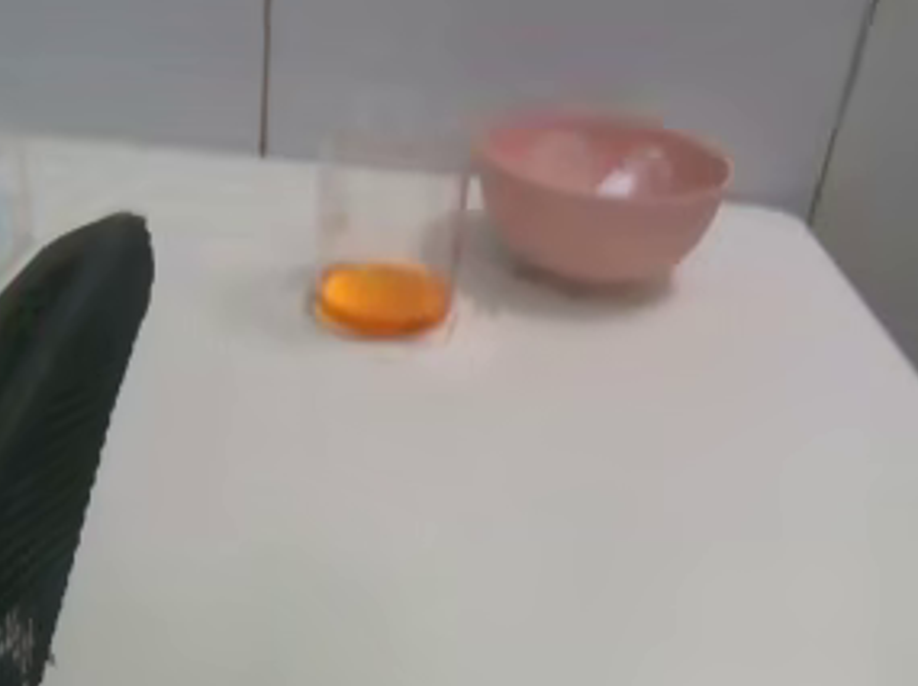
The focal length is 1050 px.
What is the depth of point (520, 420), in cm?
47.8
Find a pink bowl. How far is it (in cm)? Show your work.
Position in the image: (603, 220)
Edges: (484, 201), (719, 201)
Size in the image = 719 - 484 = 235 px
Physical size ≈ 12.6 cm
Depth = focal length * physical size / size in the image = 1050 * 12.6 / 235 = 56.3 cm
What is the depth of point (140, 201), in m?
0.649
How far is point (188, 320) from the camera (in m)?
0.525
